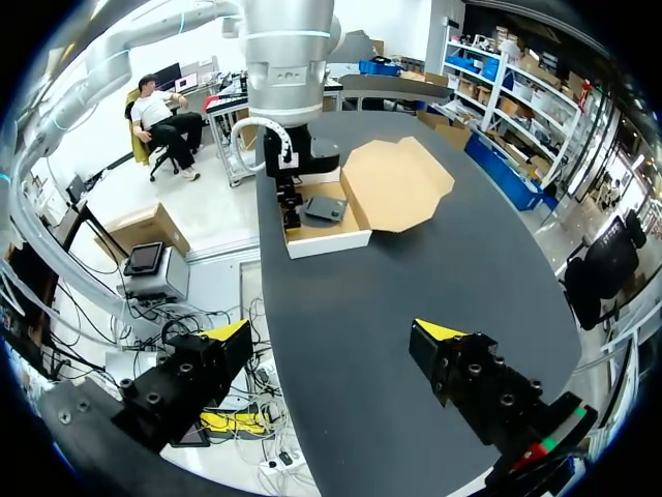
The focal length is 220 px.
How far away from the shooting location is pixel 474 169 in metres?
0.593

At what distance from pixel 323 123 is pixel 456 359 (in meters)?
0.826

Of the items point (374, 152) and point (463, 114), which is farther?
point (463, 114)

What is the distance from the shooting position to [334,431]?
21.6 cm

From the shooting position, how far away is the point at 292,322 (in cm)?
30.8

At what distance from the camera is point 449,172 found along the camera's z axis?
56.0cm

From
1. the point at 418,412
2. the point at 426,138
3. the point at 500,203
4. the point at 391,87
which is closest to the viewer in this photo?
the point at 418,412

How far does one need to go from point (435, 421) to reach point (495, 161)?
2596 millimetres

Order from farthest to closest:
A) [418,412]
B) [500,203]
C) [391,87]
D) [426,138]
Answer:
[391,87] → [426,138] → [500,203] → [418,412]

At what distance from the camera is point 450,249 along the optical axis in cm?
39.5

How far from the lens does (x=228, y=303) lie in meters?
0.991

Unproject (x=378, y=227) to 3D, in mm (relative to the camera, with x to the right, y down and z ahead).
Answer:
(75, -37, 362)

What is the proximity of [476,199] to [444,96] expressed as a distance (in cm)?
224.1

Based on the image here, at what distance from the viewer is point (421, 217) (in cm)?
33.9

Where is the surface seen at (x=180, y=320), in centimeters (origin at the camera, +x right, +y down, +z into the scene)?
(-78.0, 36.3, 86.8)

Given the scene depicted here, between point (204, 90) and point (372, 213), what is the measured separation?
9.401 feet

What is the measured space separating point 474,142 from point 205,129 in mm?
3727

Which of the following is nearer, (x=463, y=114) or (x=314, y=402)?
(x=314, y=402)

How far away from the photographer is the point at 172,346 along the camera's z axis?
61 mm

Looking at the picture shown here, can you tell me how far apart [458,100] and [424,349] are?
161.98 inches

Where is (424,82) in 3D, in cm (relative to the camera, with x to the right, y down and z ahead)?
(90.9, -166.2, 155.8)

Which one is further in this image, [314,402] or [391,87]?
[391,87]

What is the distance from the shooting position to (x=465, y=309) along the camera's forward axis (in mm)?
320
